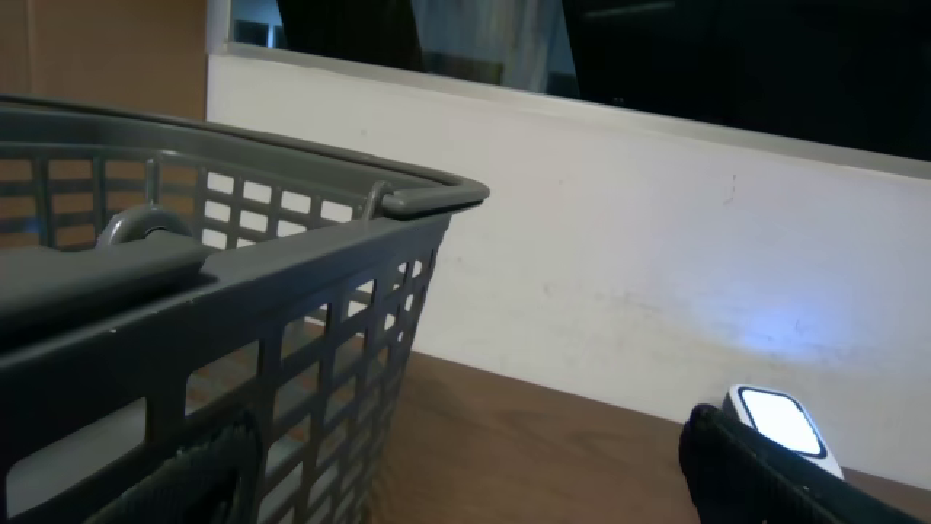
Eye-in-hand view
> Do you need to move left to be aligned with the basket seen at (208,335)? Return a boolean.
True
